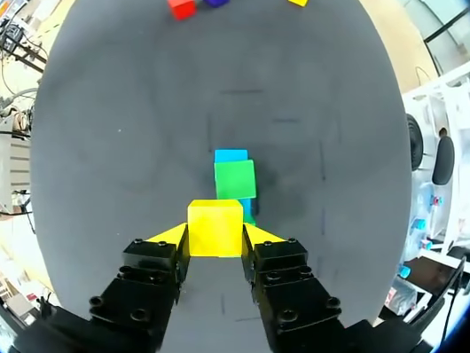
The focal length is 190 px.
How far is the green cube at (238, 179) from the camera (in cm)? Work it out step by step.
Actual span ~ 3.0 cm
Opposite edges: (216, 182), (254, 178)
Span in the image = sqrt((254 - 216)**2 + (182 - 178)**2) = 38 px
Distance from the camera = focal length * actual span / span in the image = 190 * 3.0 / 38 = 15.0 cm
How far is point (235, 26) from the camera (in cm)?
20.9
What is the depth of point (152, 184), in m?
0.199
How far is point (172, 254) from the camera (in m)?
0.066
